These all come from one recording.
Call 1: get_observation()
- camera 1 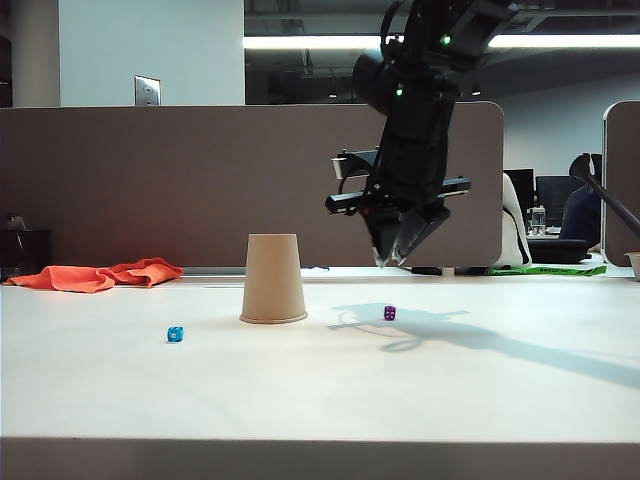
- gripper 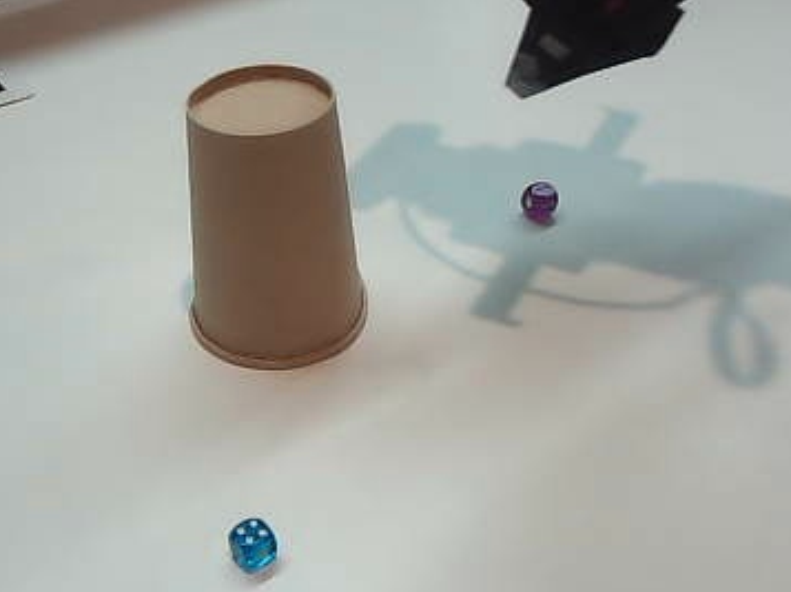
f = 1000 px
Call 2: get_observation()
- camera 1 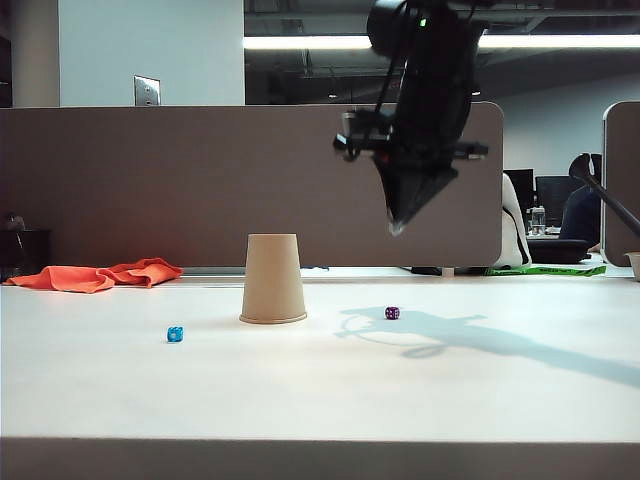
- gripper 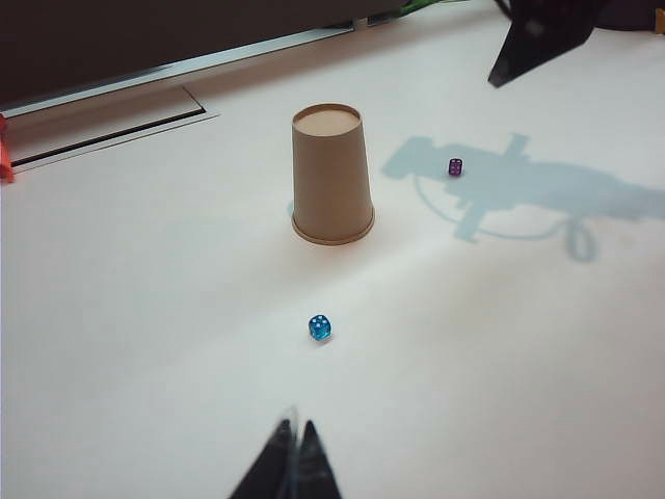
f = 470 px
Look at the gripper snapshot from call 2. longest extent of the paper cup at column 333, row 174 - 112 mm.
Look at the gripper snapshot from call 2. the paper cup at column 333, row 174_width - 59 mm.
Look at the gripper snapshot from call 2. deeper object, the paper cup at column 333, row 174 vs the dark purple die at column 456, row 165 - The dark purple die.
